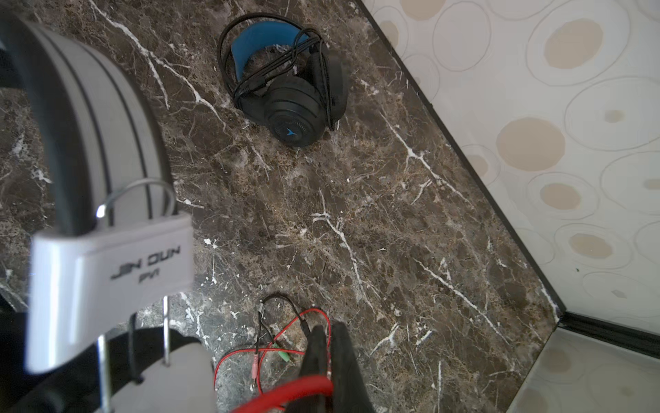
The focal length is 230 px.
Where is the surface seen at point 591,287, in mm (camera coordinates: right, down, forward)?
(554, 168, 490)

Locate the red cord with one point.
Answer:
[285,391]

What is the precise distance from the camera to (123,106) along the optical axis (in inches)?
3.13

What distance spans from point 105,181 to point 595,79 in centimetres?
52.1

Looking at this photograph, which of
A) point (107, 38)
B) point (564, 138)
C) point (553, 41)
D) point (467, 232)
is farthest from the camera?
point (467, 232)

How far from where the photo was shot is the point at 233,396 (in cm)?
34.0

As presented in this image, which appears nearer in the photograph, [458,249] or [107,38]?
[107,38]

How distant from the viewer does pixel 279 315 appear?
370 mm

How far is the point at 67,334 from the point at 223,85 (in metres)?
0.407

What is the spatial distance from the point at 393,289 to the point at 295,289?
7.10 inches

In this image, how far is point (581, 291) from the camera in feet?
1.680

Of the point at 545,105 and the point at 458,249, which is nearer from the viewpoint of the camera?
the point at 545,105

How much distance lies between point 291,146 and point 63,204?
0.340 metres

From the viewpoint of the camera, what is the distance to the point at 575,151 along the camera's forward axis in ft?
1.245

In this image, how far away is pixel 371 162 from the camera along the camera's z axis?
0.445m

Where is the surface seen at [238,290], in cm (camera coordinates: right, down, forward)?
(-14.1, 12.6, 35.8)

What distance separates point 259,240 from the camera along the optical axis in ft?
1.229

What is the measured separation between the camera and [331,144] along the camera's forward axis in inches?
16.83
